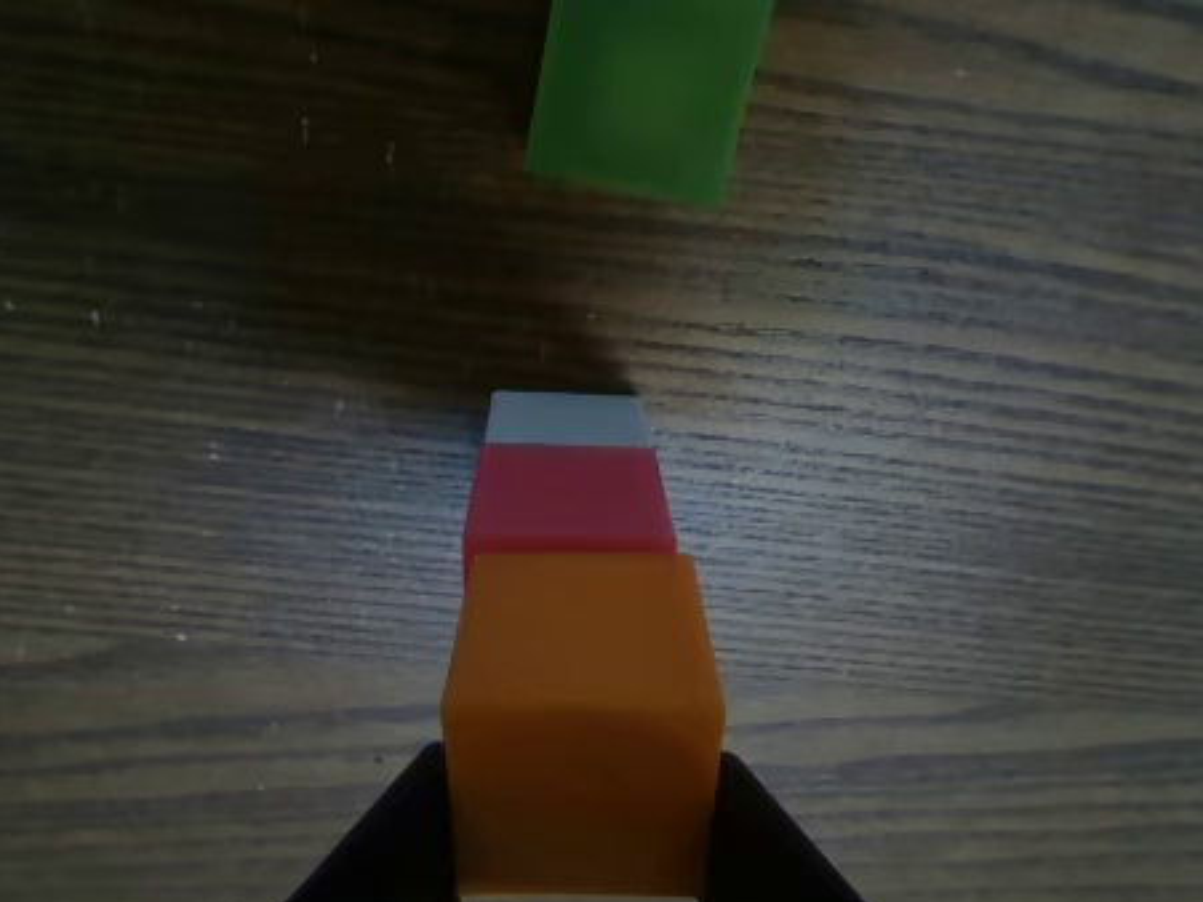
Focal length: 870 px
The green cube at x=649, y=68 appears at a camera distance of 101 millimetres.
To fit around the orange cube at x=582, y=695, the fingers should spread 25 millimetres.
